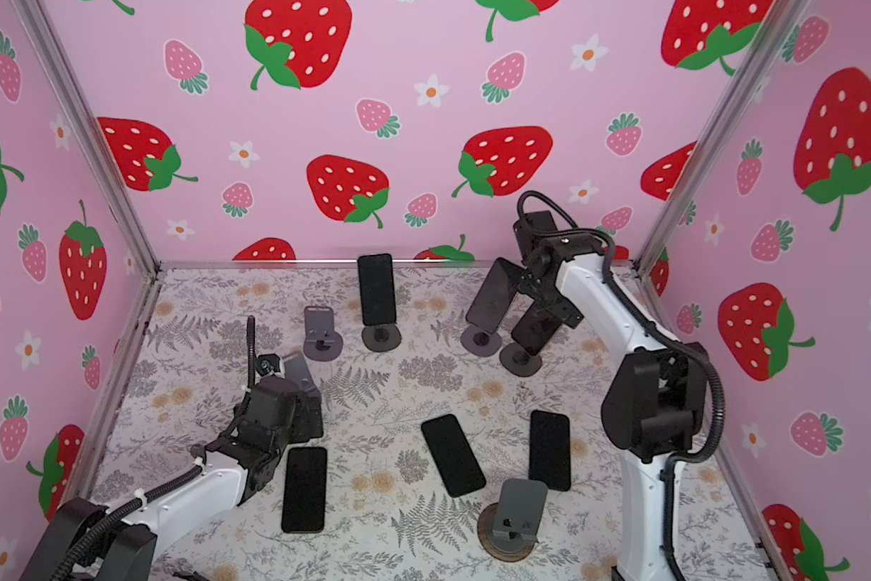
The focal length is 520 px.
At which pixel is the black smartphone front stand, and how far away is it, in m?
(459, 471), 0.907 m
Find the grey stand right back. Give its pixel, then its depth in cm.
(475, 339), 110.0 cm
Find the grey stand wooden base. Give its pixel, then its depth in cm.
(508, 529), 79.4 cm
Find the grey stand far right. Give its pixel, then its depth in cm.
(514, 357), 107.0 cm
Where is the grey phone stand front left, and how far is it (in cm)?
(296, 369), 95.1 cm
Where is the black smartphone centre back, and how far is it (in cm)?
(376, 276), 101.6 cm
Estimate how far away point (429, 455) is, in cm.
93.2
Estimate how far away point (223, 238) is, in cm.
122.2
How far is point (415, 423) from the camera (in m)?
0.974
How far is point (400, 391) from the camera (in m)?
1.021
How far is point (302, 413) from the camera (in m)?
0.820
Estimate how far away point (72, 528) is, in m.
0.446
